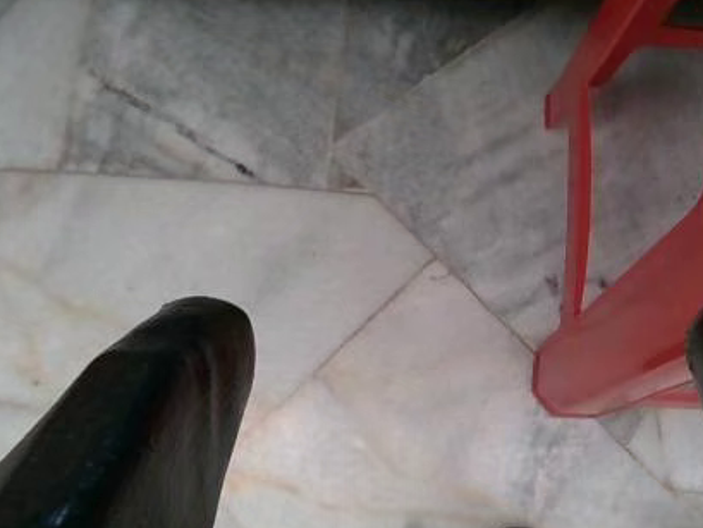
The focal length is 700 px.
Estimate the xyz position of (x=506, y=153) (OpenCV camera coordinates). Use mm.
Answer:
(155, -110, 692)

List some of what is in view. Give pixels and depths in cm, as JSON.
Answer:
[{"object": "marble floor", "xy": [181, 253], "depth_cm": 72.1}]

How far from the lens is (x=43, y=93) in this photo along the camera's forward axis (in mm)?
786

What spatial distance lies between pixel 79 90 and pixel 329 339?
15.06 inches

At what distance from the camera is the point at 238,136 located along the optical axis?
2.428 ft

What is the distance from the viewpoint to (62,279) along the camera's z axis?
73.4 centimetres

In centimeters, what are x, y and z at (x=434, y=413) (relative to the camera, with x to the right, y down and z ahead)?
(7.7, 14.1, 64.7)

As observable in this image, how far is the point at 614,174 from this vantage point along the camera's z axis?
67.0 centimetres

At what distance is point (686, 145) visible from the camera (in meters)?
0.664

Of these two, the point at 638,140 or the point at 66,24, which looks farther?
the point at 66,24

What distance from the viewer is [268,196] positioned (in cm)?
72.0

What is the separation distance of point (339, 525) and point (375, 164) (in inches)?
13.75

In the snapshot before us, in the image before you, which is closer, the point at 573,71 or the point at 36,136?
the point at 573,71

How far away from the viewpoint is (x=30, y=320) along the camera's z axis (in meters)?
0.729

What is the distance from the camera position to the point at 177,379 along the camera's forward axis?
0.077 m

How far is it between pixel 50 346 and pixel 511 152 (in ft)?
1.622

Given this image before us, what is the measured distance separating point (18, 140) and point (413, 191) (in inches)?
16.58

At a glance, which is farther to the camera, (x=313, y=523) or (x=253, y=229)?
(x=253, y=229)
